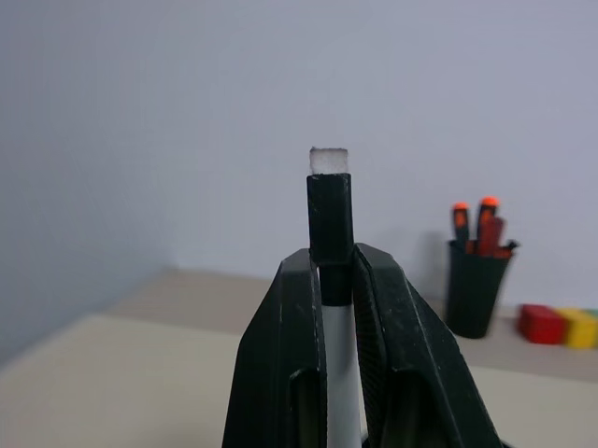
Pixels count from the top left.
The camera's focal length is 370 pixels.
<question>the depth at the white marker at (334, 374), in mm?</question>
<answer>It's roughly 100 millimetres from the lens.</answer>
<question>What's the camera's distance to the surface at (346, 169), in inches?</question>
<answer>4.0 inches from the camera.</answer>
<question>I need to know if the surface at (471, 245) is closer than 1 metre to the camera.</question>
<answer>Yes.</answer>
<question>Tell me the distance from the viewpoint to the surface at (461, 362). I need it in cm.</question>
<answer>Estimated at 6.2 centimetres.</answer>
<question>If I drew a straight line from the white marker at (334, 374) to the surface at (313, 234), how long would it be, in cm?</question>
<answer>Looks like 3.8 centimetres.</answer>
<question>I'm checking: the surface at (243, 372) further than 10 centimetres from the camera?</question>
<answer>No.</answer>
